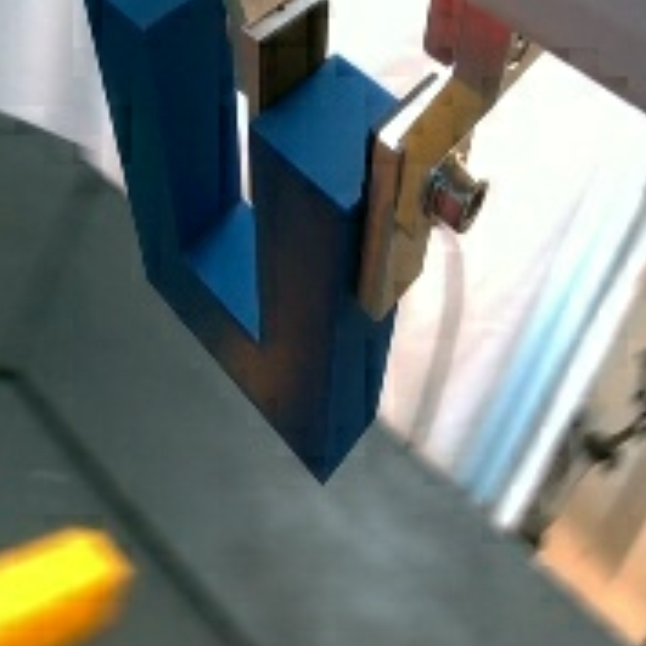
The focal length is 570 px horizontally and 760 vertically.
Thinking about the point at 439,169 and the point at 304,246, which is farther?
the point at 304,246

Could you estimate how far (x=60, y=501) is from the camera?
1.517 feet

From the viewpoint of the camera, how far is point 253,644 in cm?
45.5

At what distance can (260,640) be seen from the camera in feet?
1.495

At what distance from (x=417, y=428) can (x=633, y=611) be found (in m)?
3.573

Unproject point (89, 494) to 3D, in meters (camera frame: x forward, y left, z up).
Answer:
(0.489, 0.205, -0.113)

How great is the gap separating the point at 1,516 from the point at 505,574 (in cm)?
41.0

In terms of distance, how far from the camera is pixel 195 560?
0.484 meters

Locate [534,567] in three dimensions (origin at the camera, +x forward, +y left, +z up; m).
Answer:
(0.499, -0.183, -0.159)

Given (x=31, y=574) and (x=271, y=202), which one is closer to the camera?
(x=271, y=202)

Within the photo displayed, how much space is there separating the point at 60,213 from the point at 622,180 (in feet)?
1.883

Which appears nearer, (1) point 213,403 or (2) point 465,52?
(2) point 465,52

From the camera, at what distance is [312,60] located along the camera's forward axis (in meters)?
0.140

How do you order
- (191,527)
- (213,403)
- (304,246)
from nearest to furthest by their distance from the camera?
1. (304,246)
2. (191,527)
3. (213,403)

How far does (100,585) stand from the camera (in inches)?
14.67

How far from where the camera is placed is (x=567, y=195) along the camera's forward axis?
55.0cm

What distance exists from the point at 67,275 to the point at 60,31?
14.46 inches

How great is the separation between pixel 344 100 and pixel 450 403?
0.501 meters

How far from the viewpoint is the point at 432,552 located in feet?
1.632

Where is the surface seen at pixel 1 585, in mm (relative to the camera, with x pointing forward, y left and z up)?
(321, 188, -116)

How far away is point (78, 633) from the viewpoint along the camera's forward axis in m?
0.370

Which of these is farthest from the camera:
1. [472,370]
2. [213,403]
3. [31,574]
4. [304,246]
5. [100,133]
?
[100,133]

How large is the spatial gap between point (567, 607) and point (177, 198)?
44.4 cm
